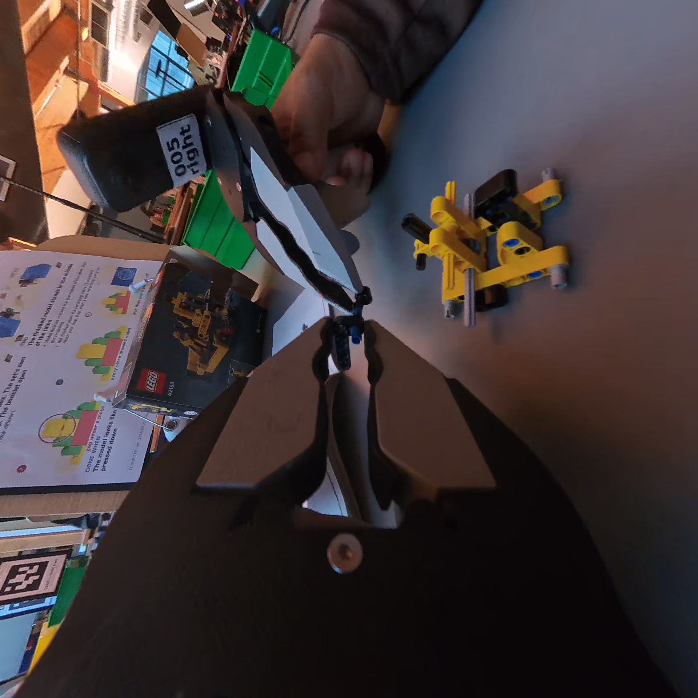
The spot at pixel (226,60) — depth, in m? About 2.645 m
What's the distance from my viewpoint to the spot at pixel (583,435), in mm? About 100 mm
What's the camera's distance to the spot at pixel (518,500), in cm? About 6.2 cm
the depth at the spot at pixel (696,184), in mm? About 94 mm
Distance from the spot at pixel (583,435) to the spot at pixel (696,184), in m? About 0.088 m
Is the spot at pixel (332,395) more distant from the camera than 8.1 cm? Yes
